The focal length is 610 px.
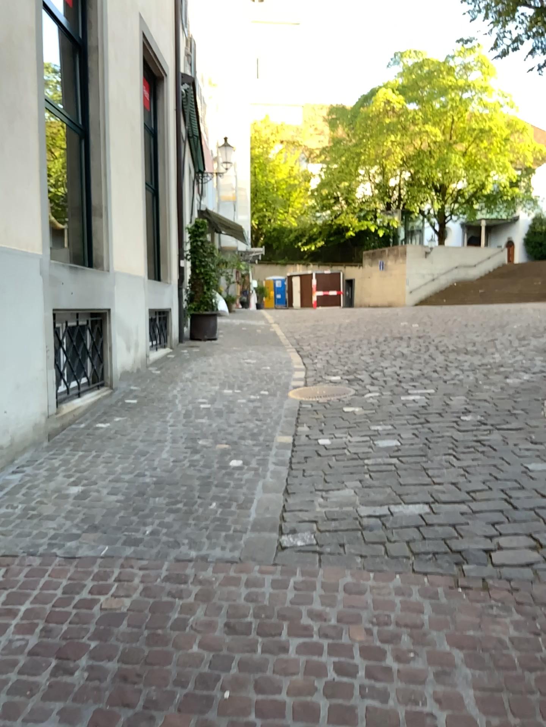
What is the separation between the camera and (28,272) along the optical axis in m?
4.25

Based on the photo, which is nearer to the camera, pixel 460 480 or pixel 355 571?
pixel 355 571

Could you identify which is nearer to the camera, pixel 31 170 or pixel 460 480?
pixel 460 480

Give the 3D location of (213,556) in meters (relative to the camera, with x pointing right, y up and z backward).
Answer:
(-0.27, -0.94, -2.85)

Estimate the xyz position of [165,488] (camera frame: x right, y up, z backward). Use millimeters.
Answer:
(-647, -806, -3689)

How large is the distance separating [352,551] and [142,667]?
118cm

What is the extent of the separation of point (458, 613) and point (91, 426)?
3415 mm

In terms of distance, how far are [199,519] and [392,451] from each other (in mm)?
1633

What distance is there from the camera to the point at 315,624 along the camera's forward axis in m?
2.30

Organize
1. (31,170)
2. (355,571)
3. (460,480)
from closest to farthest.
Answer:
(355,571) → (460,480) → (31,170)

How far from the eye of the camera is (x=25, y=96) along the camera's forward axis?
4.03m

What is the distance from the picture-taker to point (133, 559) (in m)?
2.82

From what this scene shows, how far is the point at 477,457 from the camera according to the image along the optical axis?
163 inches

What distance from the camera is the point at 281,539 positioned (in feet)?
9.92

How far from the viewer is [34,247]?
4.25 metres

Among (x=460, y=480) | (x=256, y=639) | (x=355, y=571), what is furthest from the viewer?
(x=460, y=480)

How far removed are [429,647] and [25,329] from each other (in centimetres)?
333

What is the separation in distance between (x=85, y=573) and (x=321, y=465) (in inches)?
71.3

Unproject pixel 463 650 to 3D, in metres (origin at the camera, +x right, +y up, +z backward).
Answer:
(0.67, -1.04, -2.14)

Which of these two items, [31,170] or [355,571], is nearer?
[355,571]

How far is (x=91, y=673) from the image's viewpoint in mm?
2037

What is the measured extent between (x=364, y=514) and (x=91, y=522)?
1.46m

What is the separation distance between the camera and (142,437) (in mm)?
4684
